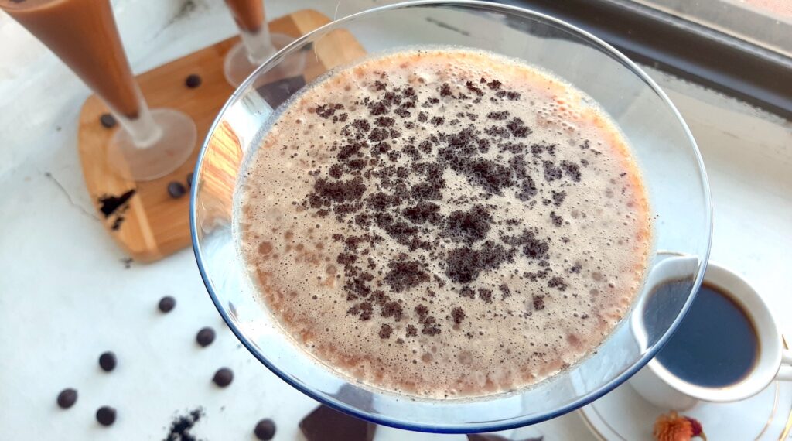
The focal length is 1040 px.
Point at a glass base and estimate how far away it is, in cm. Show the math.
Location: (157, 151)
Endpoints: (112, 168), (195, 127)
Span in the image = sqrt((195 - 112)^2 + (168 - 127)^2) = 93 px
Actual span: about 5.8 cm
Depth = focal length * actual span / span in the image = 1040 * 5.8 / 93 = 64.9 cm
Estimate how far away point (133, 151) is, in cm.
65.1
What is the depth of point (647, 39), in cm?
64.3
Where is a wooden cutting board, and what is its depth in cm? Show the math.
Location: (203, 102)
Endpoints: (101, 218), (308, 9)
Span in the image = sqrt((308 - 101)^2 + (218 - 9)^2) = 294 px
Actual span: about 18.0 cm
Depth = focal length * actual span / span in the image = 1040 * 18.0 / 294 = 63.7 cm
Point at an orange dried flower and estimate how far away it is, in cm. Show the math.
Location: (677, 428)
Endpoints: (654, 426), (702, 431)
Span in the image = sqrt((702 - 654)^2 + (431 - 426)^2) = 48 px
Actual span: about 2.4 cm
Depth = focal length * actual span / span in the image = 1040 * 2.4 / 48 = 52.0 cm
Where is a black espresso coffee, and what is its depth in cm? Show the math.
Location: (712, 342)
Endpoints: (691, 383), (733, 299)
Span in the image = sqrt((733 - 691)^2 + (383 - 299)^2) = 94 px
Actual span: about 4.8 cm
Depth = focal length * actual span / span in the image = 1040 * 4.8 / 94 = 53.1 cm
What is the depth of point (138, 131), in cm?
64.9
